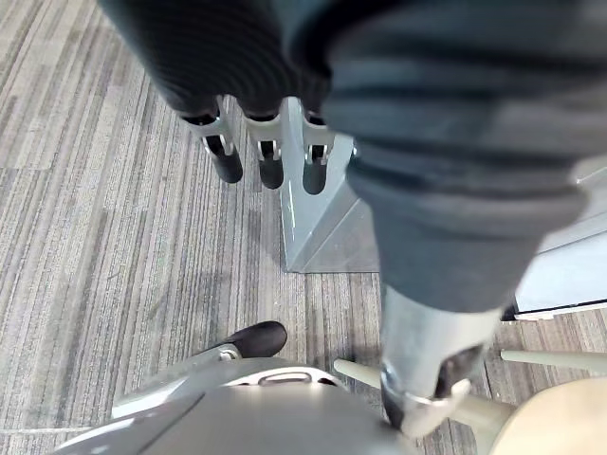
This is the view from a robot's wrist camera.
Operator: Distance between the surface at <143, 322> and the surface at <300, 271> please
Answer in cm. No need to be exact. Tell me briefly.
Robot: 31 centimetres or so.
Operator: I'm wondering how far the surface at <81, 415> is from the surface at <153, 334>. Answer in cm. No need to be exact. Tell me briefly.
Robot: Straight line: 16 centimetres.
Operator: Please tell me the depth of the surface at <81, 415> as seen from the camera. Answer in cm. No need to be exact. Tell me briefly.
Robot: It's about 47 centimetres away.
